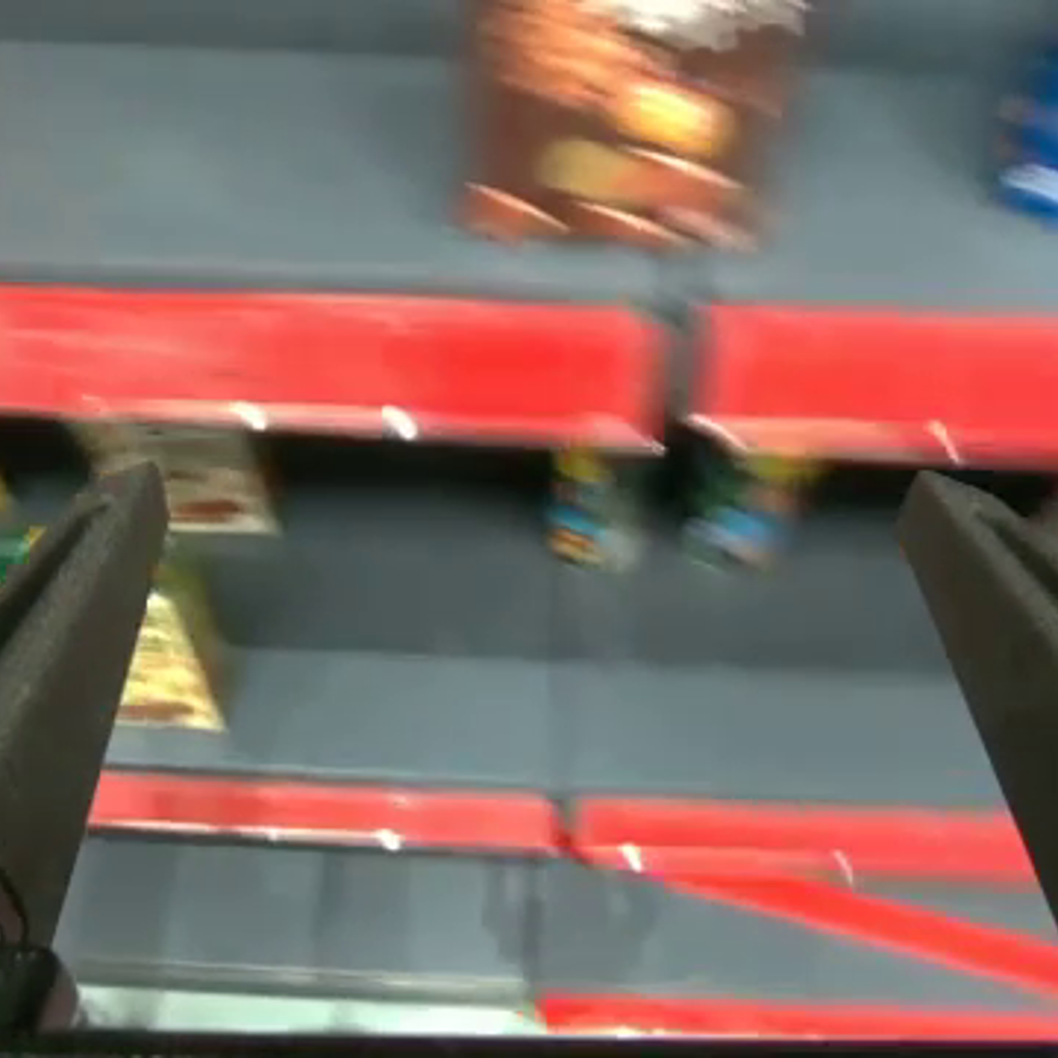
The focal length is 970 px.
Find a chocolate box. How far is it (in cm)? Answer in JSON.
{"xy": [630, 86], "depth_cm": 27.0}
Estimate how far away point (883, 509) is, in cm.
71.8
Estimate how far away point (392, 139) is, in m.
0.344
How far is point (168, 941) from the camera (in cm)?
86.7
